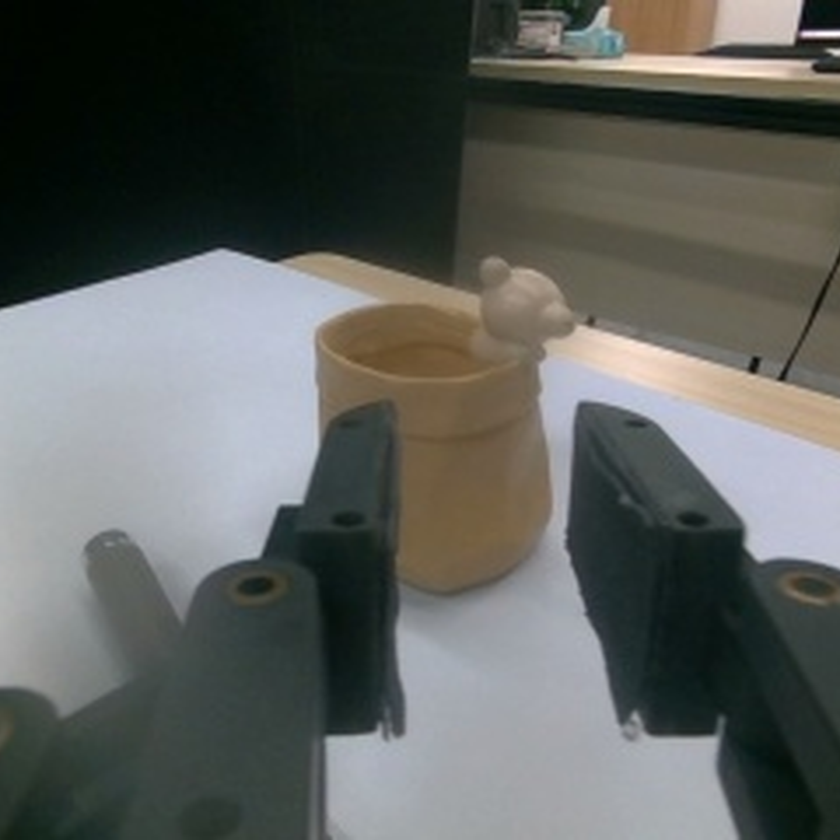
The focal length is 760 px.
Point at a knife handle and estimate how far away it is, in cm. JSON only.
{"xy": [138, 607], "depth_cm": 22.7}
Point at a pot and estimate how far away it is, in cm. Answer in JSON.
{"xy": [439, 449], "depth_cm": 23.3}
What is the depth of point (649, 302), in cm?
156.2
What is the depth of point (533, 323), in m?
0.23
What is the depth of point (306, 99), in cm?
110.3
